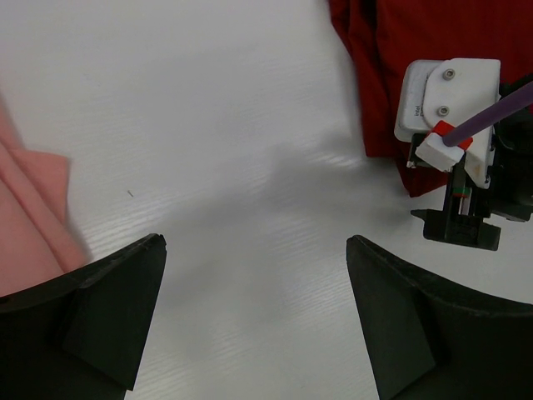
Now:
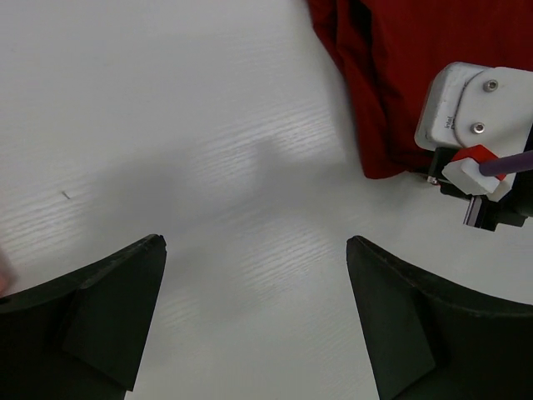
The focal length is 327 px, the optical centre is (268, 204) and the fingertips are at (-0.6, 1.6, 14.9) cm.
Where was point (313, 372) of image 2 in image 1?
[338, 372]
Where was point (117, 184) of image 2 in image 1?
[168, 185]
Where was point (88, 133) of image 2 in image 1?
[148, 145]
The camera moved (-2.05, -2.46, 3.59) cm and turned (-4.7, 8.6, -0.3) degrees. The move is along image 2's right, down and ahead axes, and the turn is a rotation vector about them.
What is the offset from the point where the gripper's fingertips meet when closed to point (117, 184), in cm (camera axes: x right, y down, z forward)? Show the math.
In image 1: (168, 185)
Lens distortion: small
With the camera's turn undone = (168, 185) rotated by (4.7, -8.6, 0.3) degrees = (110, 155)
Parallax in y = 155 − 184 = -29 px
Pixels from centre = 155 − 204 = -49 px
Depth = (focal length × move down − pixels from centre × move ahead) ÷ parallax = (327 × (-2.46) − (-49) × 3.59) ÷ (-29) = (-804.42 − (-175.91)) ÷ (-29) = -628.51 ÷ (-29) = 21.7 cm
Right of the camera ≈ -10.2 cm
Down from the camera ≈ -1.3 cm
Offset = (right, down, depth) − fingertips = (-10.2, -1.3, 21.7) − (-0.6, 1.6, 14.9) = (-9.6, -2.9, 6.8) cm
Between the fingers? no
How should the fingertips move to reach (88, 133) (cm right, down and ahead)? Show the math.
In image 1: (148, 145)
Lens distortion: small
With the camera's turn undone = (148, 145) rotated by (4.7, -8.6, 0.3) degrees = (86, 111)
Parallax in y = 111 − 133 = -22 px
Pixels from centre = 111 − 204 = -93 px
Depth = (focal length × move down − pixels from centre × move ahead) ÷ parallax = (327 × (-2.46) − (-93) × 3.59) ÷ (-22) = (-804.42 − (-333.87)) ÷ (-22) = -470.55 ÷ (-22) = 21.4 cm
Right of the camera = (x − centre x) × depth ÷ focal length = (88 − 268) × 21.4 ÷ 327 = -11.8 cm
Down from the camera = (y − centre y) × depth ÷ focal length = (133 − 204) × 21.4 ÷ 327 = -4.6 cm
Offset = (right, down, depth) − fingertips = (-11.8, -4.6, 21.4) − (-0.6, 1.6, 14.9) = (-11.2, -6.2, 6.5) cm
Between the fingers? no
